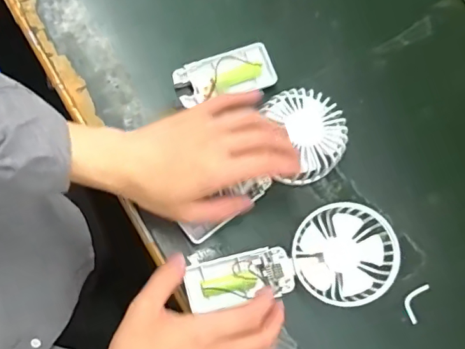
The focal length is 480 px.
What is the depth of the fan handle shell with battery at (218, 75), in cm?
46.8
